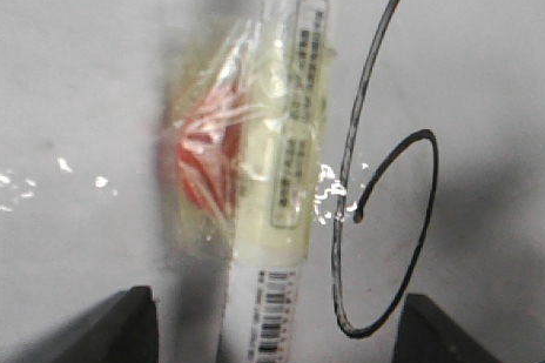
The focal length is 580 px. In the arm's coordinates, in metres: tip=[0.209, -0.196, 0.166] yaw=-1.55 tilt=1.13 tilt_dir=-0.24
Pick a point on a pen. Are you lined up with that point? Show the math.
Pen: at (283, 204)
Where the gripper would land, going straight down: (275, 332)
Error right in the picture ≈ -0.009 m
Error up in the picture ≈ 0.018 m
Picture right, in the arm's axes = (cos(yaw), sin(yaw)) = (cos(-1.55), sin(-1.55)) = (0.021, -1.000)
Picture up, in the arm's axes = (-sin(yaw), cos(yaw)) = (1.000, 0.021)
Move = error right * picture right + error up * picture up = -0.009 * (0.021, -1.000) + 0.018 * (1.000, 0.021) = (0.018, 0.009) m
Goal = tip + move = (0.209, -0.196) + (0.018, 0.009) = (0.227, -0.187) m
Distance to move = sqrt(0.018^2 + 0.009^2) = 0.02012 m
Lined up (within 0.02 m)? 0.02012 >= 0.02, so no
